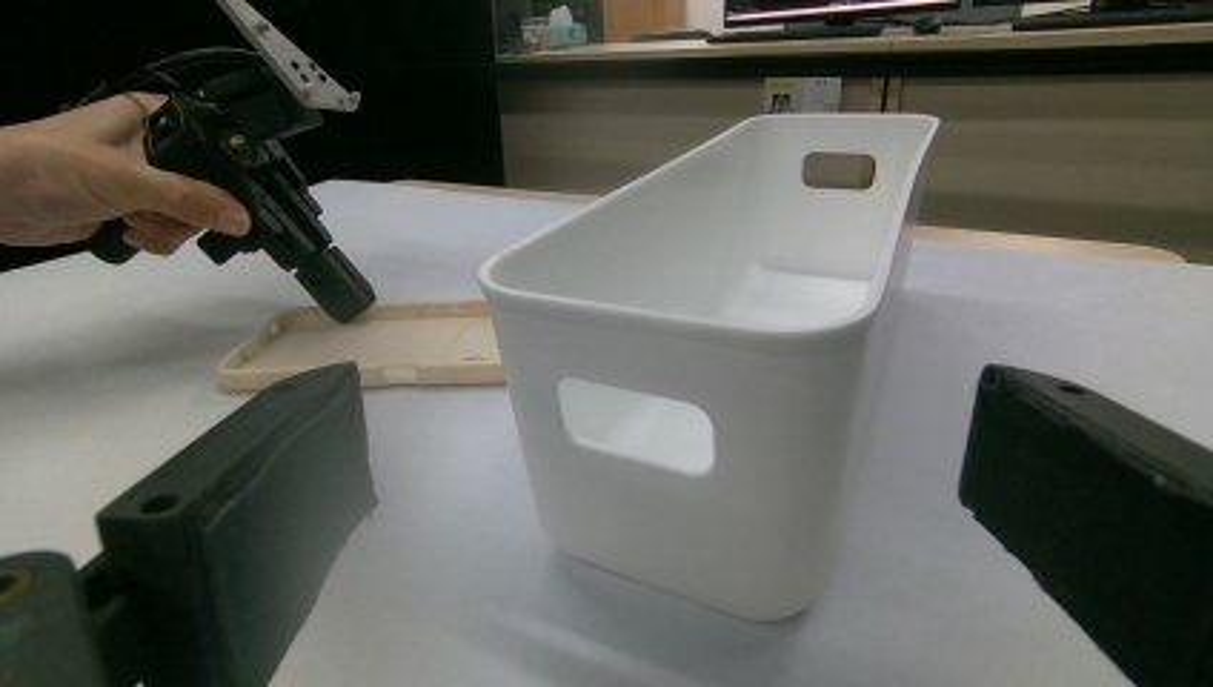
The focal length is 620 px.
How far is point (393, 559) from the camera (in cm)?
20.5
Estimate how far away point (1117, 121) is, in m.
1.202
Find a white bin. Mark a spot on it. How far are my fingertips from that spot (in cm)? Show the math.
Where the fingertips would meet: at (654, 378), depth ≈ 11.2 cm
White bin: at (716, 356), depth ≈ 13.0 cm
Forward = object depth - fingertip depth = 13.0 - 11.2 = 1.8 cm
Right of the fingertips ≈ 1.4 cm
Down from the fingertips ≈ -0.4 cm
Straight-line distance = sqrt(forward^2 + right^2 + down^2) = sqrt(1.8^2 + 1.4^2 + (-0.4)^2) = 2.3 cm
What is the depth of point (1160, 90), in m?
1.152
